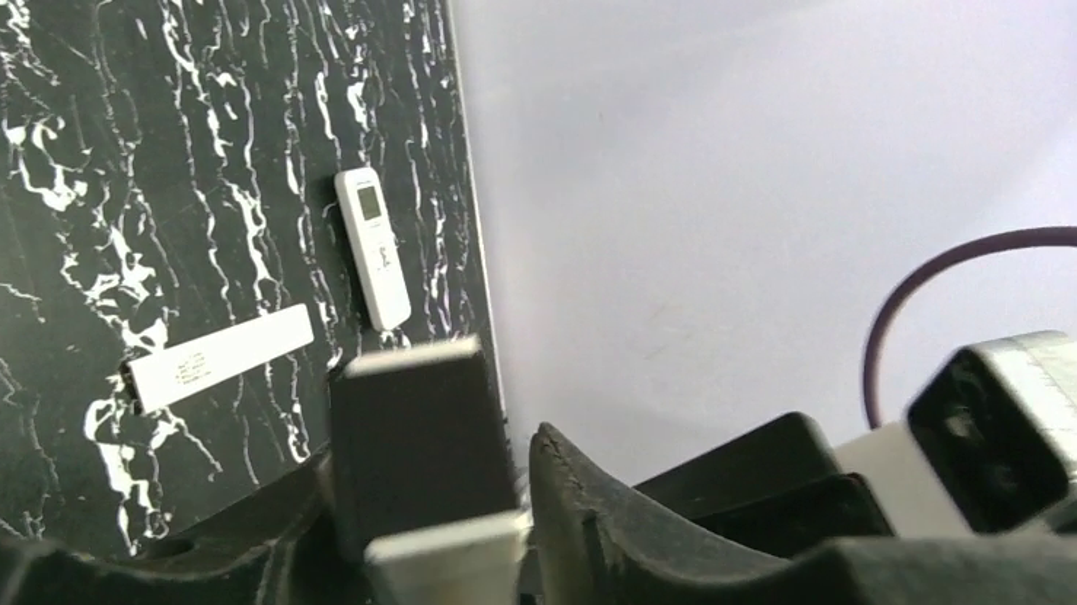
To fit around the long narrow white bar located at (188,368), the fingers should spread 3 cm.
The camera depth at the long narrow white bar located at (188,368) is 36 cm.
A string stretched from the remote located at (359,193) to the long narrow white bar located at (188,368) would measure 21 cm.
